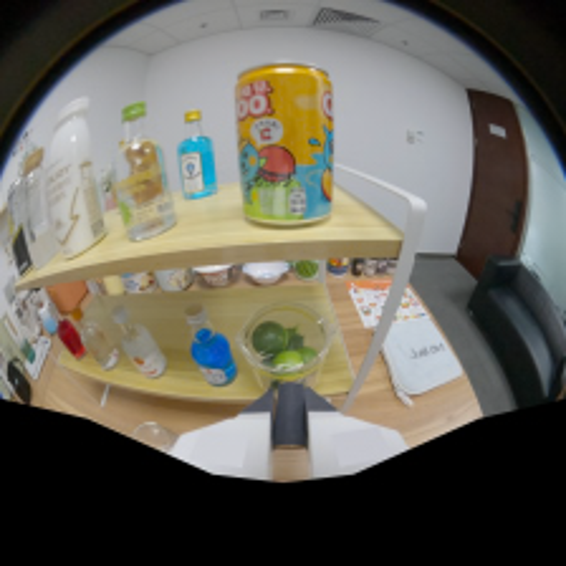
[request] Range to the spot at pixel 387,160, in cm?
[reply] 164.0 cm
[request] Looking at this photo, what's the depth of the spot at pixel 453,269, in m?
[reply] 2.022 m
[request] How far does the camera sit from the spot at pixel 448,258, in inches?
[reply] 87.1 in
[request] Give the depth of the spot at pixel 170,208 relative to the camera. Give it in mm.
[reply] 127 mm
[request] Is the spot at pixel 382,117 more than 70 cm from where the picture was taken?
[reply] yes
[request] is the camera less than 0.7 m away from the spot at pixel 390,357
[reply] yes
